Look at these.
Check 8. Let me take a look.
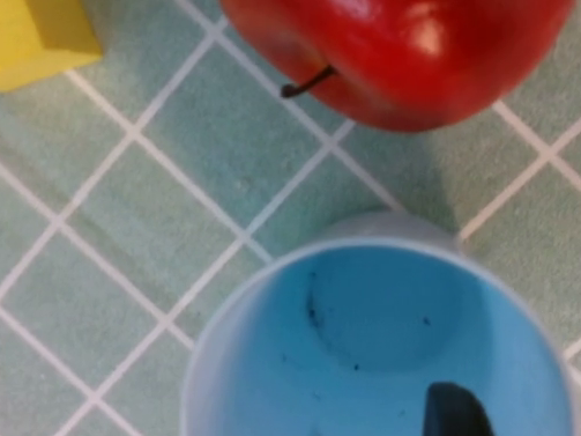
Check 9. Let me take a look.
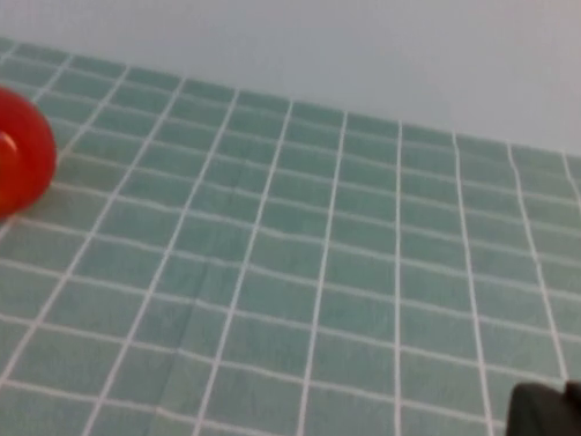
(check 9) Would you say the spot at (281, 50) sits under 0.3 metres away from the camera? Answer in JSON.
{"answer": false}
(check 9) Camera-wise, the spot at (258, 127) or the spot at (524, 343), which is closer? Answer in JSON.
{"answer": "spot at (524, 343)"}
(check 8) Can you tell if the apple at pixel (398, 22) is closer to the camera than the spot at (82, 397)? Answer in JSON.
{"answer": true}
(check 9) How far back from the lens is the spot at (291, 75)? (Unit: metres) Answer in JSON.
{"answer_m": 0.61}
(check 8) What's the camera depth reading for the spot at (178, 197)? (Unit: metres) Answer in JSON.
{"answer_m": 0.24}
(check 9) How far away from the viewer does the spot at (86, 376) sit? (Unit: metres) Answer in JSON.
{"answer_m": 0.35}
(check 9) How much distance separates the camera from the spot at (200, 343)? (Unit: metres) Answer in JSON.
{"answer_m": 0.38}
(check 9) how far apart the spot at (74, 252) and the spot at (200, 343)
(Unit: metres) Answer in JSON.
{"answer_m": 0.10}
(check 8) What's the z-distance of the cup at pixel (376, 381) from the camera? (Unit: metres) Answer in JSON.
{"answer_m": 0.23}
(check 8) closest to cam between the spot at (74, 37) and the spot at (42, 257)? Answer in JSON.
{"answer": "spot at (74, 37)"}
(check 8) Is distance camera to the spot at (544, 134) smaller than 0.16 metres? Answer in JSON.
{"answer": false}
